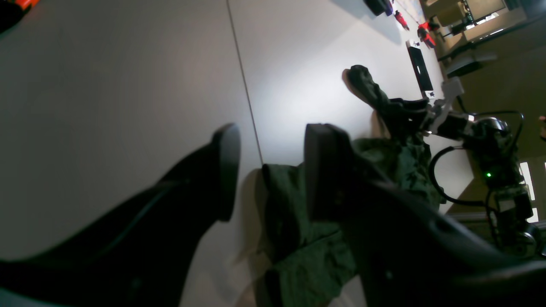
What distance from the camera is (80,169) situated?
0.16 metres

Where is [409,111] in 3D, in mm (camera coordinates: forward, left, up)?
(481, -274, 92)

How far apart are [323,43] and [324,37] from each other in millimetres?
17

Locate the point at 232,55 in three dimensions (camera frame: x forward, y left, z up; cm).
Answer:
(26.6, 5.2, 11.6)

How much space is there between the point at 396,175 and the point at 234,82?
0.37m

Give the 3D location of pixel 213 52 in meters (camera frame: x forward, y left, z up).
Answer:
(0.249, 0.070, 0.111)

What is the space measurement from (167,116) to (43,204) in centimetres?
10.3

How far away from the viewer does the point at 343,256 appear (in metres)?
0.30

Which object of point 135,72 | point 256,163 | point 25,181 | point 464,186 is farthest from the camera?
point 464,186

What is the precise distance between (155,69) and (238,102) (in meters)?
0.09

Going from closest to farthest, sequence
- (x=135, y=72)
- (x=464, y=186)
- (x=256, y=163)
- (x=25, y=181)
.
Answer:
1. (x=25, y=181)
2. (x=135, y=72)
3. (x=256, y=163)
4. (x=464, y=186)

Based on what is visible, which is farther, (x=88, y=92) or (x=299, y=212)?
(x=299, y=212)

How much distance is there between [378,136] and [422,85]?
46.2cm

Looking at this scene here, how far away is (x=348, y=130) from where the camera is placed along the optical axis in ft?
1.32

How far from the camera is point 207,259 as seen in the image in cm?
20.0

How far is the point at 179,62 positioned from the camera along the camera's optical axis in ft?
0.73

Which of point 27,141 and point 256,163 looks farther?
point 256,163

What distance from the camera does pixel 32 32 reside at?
15.5cm

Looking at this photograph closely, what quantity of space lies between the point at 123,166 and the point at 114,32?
0.11m

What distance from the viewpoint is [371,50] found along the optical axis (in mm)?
547

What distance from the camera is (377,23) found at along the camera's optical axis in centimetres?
61.1

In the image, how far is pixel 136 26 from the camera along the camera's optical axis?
0.20m

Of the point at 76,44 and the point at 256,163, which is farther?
the point at 256,163
